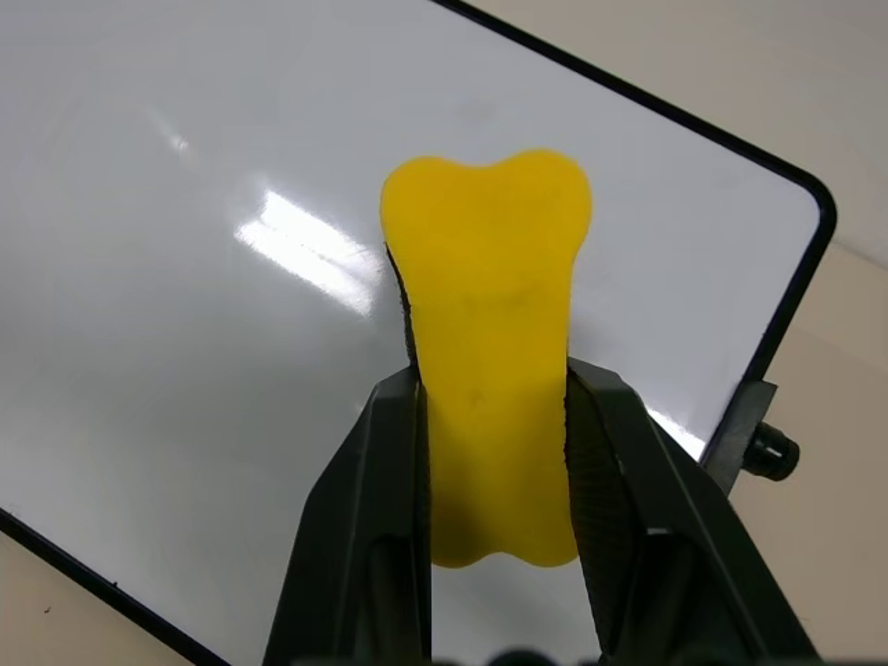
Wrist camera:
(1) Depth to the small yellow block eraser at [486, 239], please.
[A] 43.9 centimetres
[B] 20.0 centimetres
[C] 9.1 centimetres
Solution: C
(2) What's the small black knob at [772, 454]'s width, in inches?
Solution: 0.5 inches
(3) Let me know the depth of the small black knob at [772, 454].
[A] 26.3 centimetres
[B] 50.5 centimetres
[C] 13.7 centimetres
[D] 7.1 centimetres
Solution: C
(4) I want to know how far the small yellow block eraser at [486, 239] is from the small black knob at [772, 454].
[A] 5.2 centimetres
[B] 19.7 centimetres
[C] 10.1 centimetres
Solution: C
